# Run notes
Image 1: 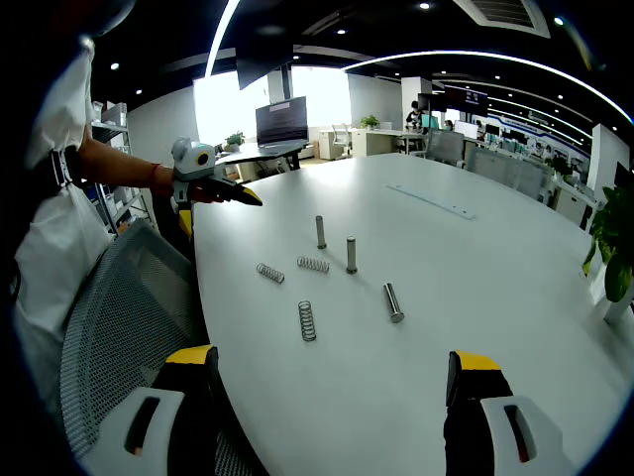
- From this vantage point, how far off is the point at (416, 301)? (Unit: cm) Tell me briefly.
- 25.3 centimetres, roughly.
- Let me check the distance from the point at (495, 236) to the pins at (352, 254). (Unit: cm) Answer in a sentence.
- It's about 34.6 centimetres.
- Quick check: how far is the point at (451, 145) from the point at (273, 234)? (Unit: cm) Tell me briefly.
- Around 251.5 centimetres.
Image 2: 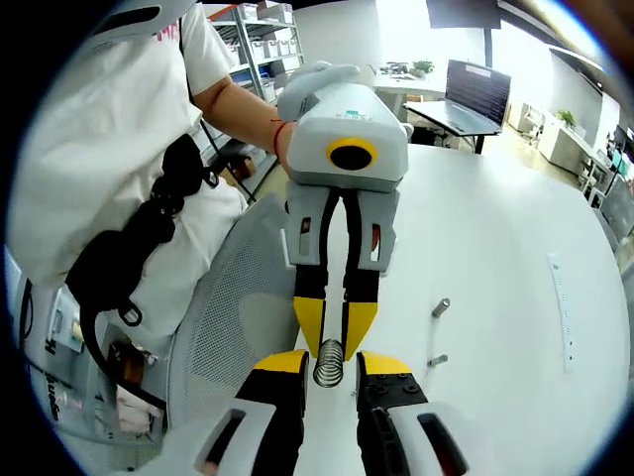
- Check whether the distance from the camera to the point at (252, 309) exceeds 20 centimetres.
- Yes
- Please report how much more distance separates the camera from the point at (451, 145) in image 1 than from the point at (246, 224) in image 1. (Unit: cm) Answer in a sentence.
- I'd say 147.0 centimetres.
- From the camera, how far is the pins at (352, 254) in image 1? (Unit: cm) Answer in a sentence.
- The camera is 28.8 centimetres from the pins at (352, 254) in image 1.
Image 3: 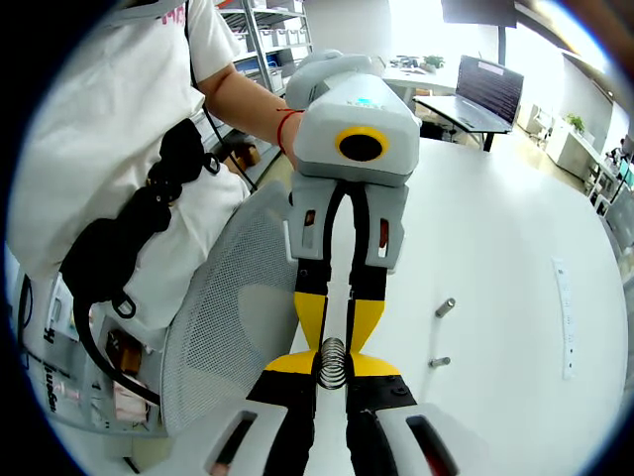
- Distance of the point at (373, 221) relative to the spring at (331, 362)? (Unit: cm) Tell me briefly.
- Roughly 9.0 centimetres in a straight line.
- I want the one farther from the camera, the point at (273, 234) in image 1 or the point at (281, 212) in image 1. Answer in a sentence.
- The point at (281, 212) in image 1 is farther.
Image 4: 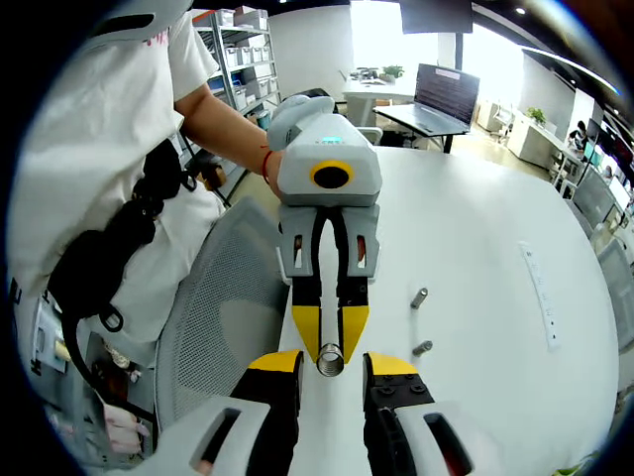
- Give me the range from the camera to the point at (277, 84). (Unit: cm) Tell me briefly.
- About 241.3 centimetres.
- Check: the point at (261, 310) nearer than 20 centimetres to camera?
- No
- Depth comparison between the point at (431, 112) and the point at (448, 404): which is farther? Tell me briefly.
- The point at (431, 112), by depth.
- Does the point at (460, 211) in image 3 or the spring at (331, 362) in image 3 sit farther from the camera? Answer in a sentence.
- I'd go with the point at (460, 211) in image 3.
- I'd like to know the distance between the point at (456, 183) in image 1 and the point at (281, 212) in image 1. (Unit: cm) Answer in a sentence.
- The distance is about 63.6 centimetres.
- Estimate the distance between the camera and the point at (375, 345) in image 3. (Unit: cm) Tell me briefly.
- Somewhere near 29.2 centimetres.
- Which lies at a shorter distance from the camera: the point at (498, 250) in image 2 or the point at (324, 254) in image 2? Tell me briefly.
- The point at (324, 254) in image 2, it seems.
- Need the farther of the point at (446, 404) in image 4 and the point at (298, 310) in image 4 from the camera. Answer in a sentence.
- The point at (298, 310) in image 4 is further.
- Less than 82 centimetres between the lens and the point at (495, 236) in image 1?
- Yes
